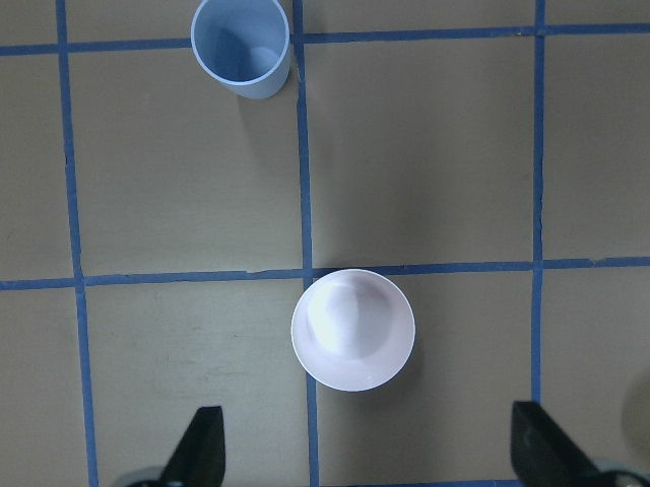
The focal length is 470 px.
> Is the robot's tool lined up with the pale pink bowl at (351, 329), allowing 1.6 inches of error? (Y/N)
N
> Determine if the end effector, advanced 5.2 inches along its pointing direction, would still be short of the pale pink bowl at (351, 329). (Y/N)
Y
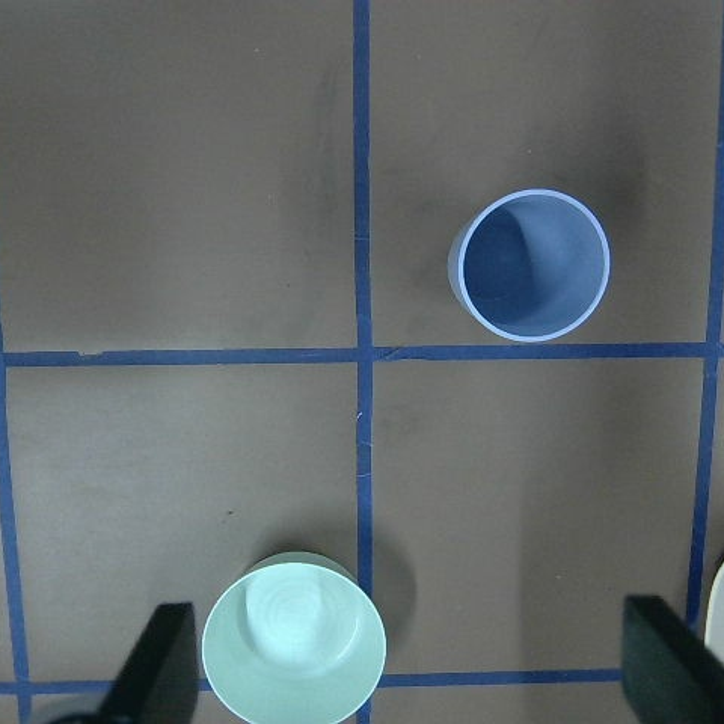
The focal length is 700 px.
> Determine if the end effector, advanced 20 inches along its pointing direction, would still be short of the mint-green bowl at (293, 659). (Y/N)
N
